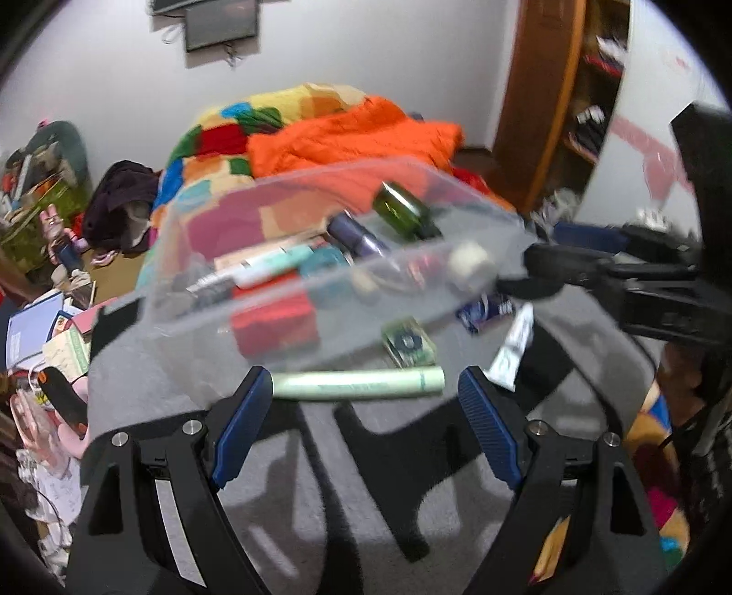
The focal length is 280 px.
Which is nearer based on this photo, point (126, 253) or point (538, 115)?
point (126, 253)

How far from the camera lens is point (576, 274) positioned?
113mm

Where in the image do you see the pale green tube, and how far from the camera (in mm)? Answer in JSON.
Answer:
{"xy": [359, 386], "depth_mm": 158}

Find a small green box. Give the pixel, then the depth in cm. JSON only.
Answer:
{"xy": [409, 346], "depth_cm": 18.2}

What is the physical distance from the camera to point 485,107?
6.067 feet

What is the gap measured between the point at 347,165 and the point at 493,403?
0.824ft

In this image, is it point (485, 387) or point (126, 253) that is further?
point (126, 253)

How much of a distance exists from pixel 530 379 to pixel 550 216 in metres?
1.559

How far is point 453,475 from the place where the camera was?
12.8 cm

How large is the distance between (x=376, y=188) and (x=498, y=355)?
20.9 centimetres

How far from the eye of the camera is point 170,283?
0.502ft

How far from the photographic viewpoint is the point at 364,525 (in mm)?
109

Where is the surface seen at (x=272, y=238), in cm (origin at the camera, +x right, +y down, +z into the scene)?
(-9.5, -5.8, 27.1)

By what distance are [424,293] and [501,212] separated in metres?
0.098

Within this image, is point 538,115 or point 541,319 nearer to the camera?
point 541,319

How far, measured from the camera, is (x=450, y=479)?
0.126 m

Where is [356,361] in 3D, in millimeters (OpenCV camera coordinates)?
(-7, 44, 186)

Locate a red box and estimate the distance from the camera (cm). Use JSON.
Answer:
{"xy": [275, 321], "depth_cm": 13.7}

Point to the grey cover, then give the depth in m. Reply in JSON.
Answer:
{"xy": [293, 458], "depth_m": 0.135}

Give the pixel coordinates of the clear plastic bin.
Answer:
(411,256)

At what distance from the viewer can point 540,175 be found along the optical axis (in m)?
1.182

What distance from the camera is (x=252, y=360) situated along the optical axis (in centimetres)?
14.9
